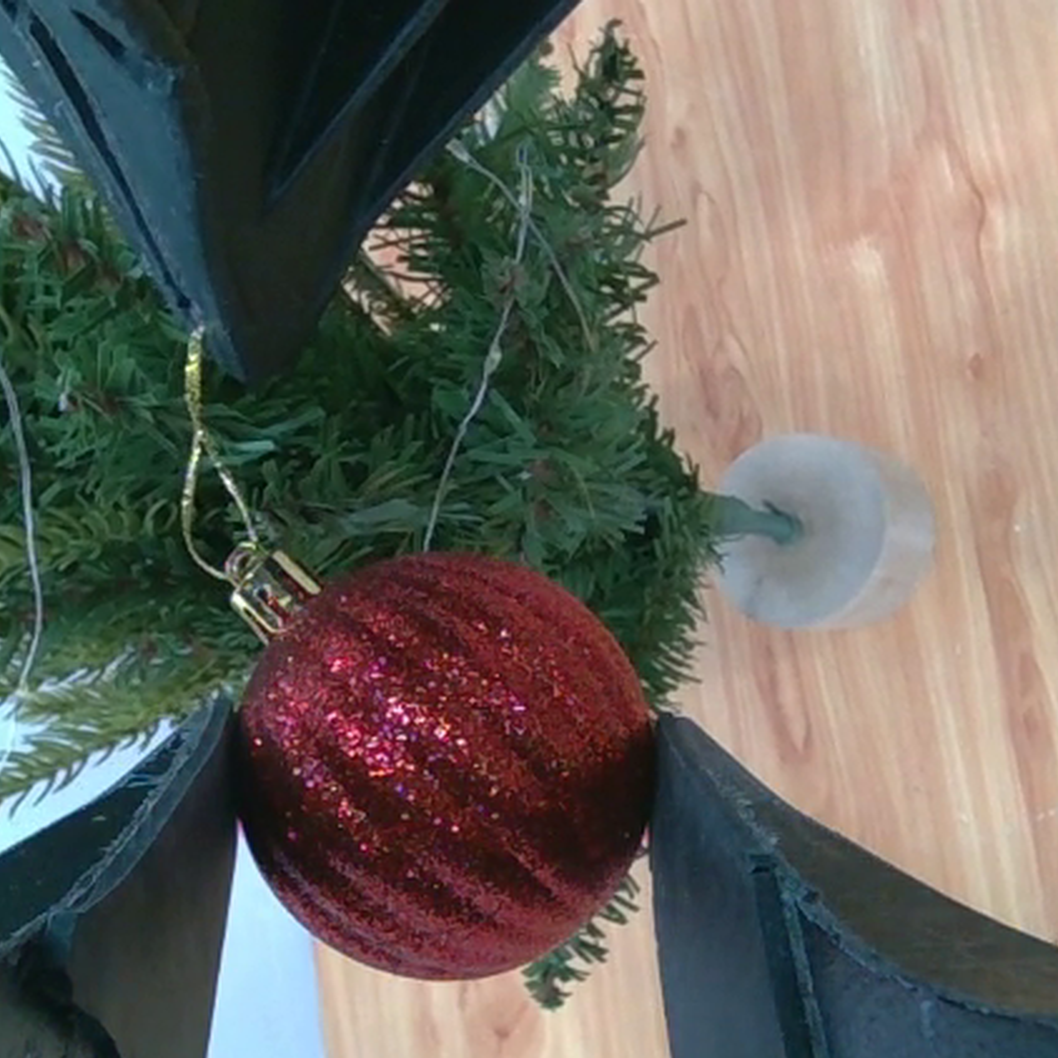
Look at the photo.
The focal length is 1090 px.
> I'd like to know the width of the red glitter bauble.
Roughly 0.051m.
